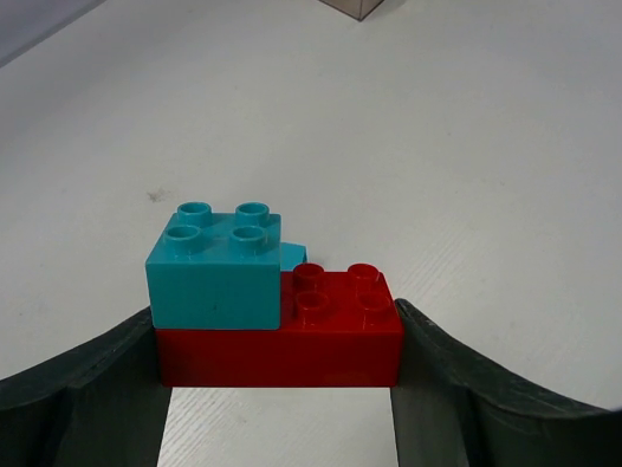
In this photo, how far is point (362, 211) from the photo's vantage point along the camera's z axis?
1.295ft

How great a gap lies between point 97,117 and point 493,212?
1.248 feet

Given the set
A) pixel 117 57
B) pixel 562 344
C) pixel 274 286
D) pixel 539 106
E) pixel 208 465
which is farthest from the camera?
pixel 117 57

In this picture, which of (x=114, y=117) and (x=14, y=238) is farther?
(x=114, y=117)

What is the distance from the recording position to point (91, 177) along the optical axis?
1.374 ft

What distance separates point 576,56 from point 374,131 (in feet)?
0.730

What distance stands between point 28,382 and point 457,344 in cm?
8.7

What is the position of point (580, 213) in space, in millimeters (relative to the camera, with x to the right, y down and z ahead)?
(222, -16, 387)

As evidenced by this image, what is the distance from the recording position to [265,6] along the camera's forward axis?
52.0 cm

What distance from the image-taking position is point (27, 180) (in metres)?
0.420

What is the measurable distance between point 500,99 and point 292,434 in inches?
13.93

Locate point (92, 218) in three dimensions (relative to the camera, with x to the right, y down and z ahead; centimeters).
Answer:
(-19.1, -1.3, 39.9)

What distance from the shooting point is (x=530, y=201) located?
0.394 meters

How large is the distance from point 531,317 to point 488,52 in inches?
10.88

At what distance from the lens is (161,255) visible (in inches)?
4.22

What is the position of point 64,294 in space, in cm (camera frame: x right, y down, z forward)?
(-20.1, 5.0, 36.6)

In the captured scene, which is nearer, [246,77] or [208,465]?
[208,465]

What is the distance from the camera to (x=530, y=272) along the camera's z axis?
1.195 feet

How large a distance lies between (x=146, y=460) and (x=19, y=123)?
1.490 feet

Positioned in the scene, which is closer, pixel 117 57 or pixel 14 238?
pixel 14 238

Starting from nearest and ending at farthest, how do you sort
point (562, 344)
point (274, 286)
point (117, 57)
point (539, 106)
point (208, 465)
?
point (274, 286) < point (208, 465) < point (562, 344) < point (539, 106) < point (117, 57)

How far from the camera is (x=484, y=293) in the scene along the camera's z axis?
0.357 meters

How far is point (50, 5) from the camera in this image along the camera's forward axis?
1.737ft
